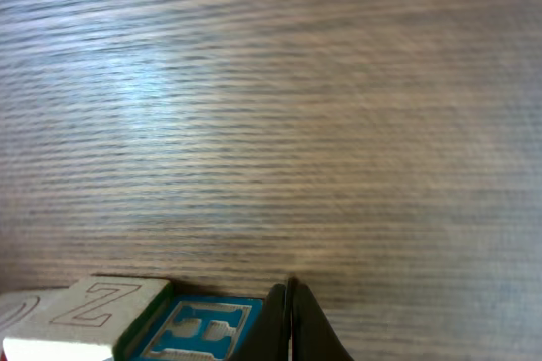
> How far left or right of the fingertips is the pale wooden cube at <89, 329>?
Estimate: 2.0 inches to the left.
